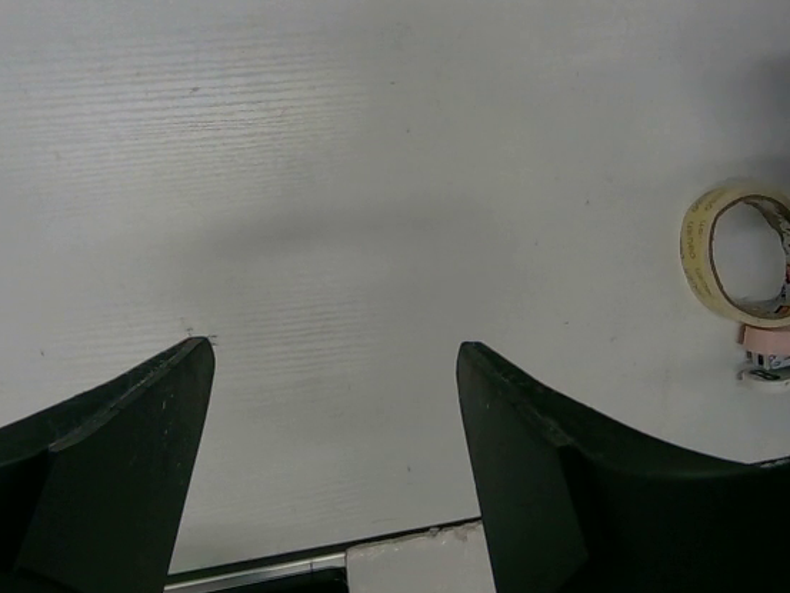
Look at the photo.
[request] The gripper needs to line up with the tape roll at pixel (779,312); what side-to-side move does that take? Answer in mm.
[reply] right: 281mm
[request] How far ahead, along the approach direction, is the tape roll from the gripper fingers? Answer in mm.
[reply] 135mm
